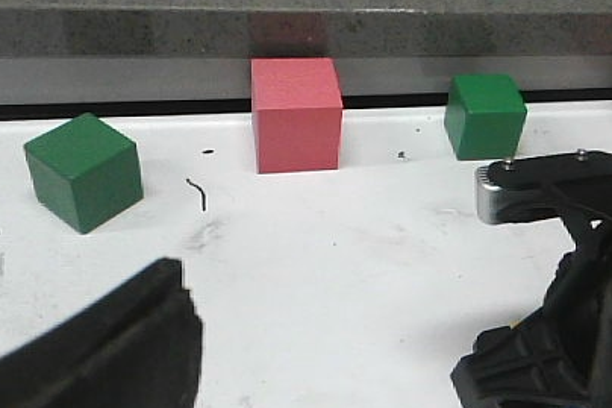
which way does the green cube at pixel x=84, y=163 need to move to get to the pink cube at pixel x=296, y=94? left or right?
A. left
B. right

B.

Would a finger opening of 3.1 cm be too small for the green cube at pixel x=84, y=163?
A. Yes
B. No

A.

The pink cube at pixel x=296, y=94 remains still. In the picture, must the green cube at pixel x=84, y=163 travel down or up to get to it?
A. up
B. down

A.

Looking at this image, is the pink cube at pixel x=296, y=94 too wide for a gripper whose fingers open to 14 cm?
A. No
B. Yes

A.

